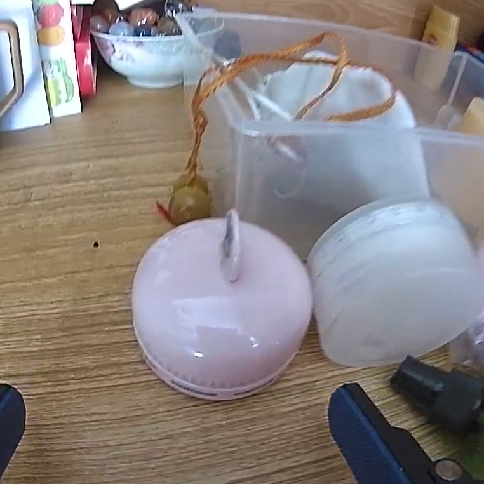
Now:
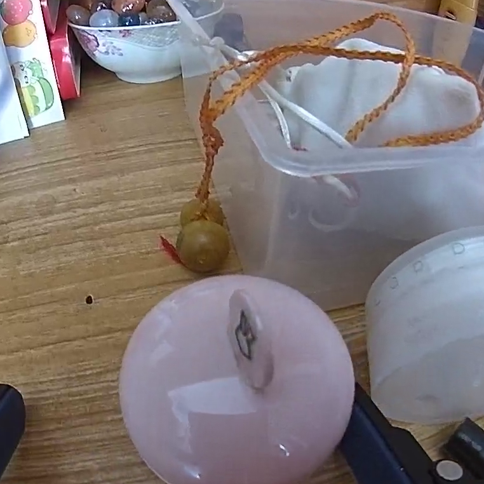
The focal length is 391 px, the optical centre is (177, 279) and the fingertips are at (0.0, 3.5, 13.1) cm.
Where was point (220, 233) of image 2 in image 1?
[203, 198]
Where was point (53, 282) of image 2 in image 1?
[67, 231]
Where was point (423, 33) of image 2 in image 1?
[405, 57]
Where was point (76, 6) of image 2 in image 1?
[98, 16]
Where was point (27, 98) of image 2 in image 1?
[51, 91]
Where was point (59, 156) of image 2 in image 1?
[75, 140]
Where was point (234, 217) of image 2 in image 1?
[217, 192]
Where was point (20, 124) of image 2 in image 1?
[43, 112]
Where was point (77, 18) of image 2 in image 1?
[98, 27]
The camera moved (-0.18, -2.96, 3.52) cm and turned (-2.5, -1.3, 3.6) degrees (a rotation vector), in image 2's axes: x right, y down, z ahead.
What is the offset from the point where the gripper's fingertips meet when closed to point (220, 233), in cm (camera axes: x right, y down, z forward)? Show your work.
Match in image 1: (203, 198)
Lens distortion: small
Corrected for the turn = (203, 198) rotated by (2.5, 1.3, -3.6) degrees = (206, 178)
Disparity in y = 178 - 233 = -55 px
Pixels from centre = 178 - 279 = -101 px
Depth = (focal length × move down - pixels from centre × move ahead) / disparity = (391 × (-2.96) - (-101) × 3.52) / (-55) = (-1157.36 - (-355.52)) / (-55) = -801.84 / (-55) = 14.6 cm
Right of the camera = (x - centre x) × depth / focal length = (220 - 177) × 14.6 / 391 = 1.6 cm
Down from the camera = (y - centre y) × depth / focal length = (233 - 279) × 14.6 / 391 = -1.7 cm
Offset = (right, down, depth) - fingertips = (1.6, -1.7, 14.6) - (0.0, 3.5, 13.1) = (1.6, -5.2, 1.5) cm
Between the fingers? no
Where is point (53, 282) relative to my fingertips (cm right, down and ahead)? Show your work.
Match in image 1: (67, 231)
Lens distortion: small
Corrected for the turn = (67, 231) rotated by (2.5, 1.3, -3.6) degrees = (73, 221)
Disparity in y = 221 - 282 = -61 px
Pixels from centre = 221 - 279 = -58 px
Depth = (focal length × move down - pixels from centre × move ahead) / disparity = (391 × (-2.96) - (-58) × 3.52) / (-61) = (-1157.36 - (-204.16)) / (-61) = -953.2 / (-61) = 15.6 cm
Right of the camera ≈ -5.2 cm
Down from the camera ≈ 0.2 cm
Offset = (right, down, depth) - fingertips = (-5.2, 0.2, 15.6) - (0.0, 3.5, 13.1) = (-5.2, -3.3, 2.5) cm
Between the fingers? no
